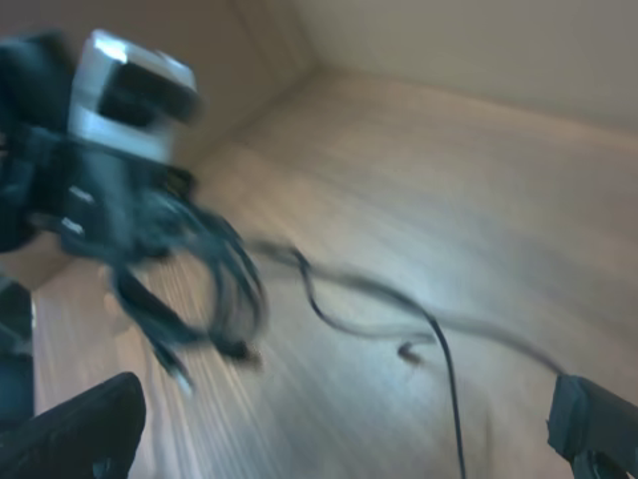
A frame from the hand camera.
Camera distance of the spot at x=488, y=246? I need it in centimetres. 45.5 centimetres.
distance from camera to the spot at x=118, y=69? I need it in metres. 0.257 metres.
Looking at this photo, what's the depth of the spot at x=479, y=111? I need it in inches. 23.9 inches.
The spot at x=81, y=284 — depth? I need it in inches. 33.0 inches.
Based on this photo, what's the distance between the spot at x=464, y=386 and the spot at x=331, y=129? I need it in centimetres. 52.3 centimetres.
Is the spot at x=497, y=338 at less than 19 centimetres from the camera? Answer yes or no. No.
